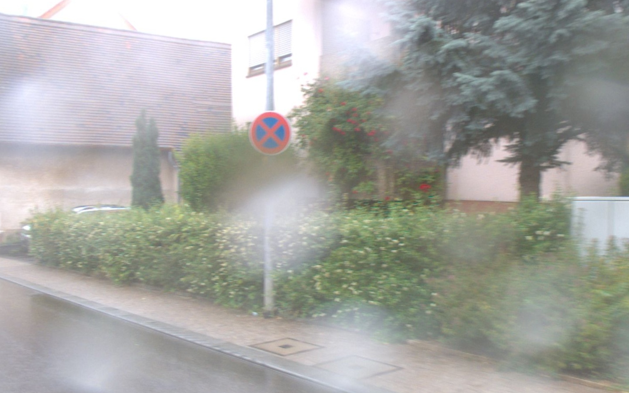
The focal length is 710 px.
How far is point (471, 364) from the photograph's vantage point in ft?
22.7

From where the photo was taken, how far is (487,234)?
7.46m

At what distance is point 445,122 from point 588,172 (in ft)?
19.8

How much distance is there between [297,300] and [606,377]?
15.4 ft

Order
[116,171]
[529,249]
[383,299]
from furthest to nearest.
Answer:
1. [116,171]
2. [383,299]
3. [529,249]

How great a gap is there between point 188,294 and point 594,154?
7.65 meters

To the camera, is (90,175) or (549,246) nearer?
(549,246)

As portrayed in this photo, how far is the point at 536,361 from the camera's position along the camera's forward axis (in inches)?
250

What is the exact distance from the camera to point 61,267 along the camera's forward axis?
19.5 metres

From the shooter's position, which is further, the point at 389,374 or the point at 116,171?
the point at 116,171

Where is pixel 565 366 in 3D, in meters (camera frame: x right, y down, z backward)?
(2.21, 1.43, -6.12)

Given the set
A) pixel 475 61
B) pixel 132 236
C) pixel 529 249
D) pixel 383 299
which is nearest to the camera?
pixel 529 249

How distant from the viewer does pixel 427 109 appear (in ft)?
32.6

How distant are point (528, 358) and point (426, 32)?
450 cm

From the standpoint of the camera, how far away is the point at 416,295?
25.4 ft

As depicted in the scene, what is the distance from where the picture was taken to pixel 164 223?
13.3m

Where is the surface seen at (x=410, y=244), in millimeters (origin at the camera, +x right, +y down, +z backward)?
(1052, 506, -7736)

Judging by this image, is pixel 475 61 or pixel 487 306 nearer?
pixel 487 306

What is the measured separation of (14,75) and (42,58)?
1668 mm

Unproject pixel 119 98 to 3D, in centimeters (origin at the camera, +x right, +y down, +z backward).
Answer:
(-831, -397, -3075)

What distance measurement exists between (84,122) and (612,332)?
2634 cm

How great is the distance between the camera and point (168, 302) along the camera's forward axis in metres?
12.3

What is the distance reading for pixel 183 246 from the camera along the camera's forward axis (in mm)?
12447
